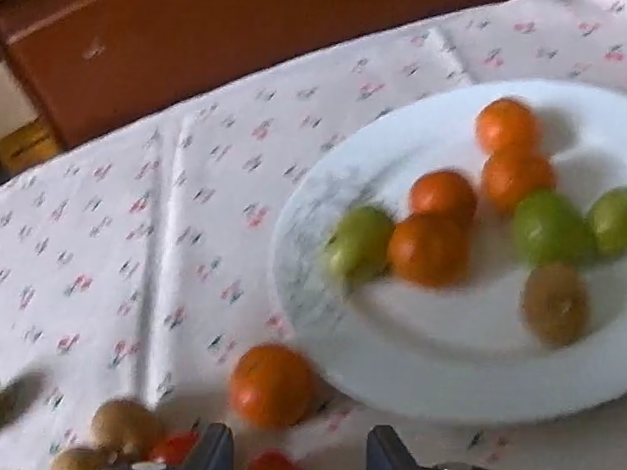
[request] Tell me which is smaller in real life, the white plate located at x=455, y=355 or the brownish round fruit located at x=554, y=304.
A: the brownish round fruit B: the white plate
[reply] A
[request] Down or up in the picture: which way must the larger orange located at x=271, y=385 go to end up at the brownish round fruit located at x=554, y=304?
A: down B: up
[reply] B
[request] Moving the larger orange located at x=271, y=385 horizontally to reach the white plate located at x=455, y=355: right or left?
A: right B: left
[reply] A
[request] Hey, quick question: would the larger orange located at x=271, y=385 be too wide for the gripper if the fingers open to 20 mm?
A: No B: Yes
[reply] B
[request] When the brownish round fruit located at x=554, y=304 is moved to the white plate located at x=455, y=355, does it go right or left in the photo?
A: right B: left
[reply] B
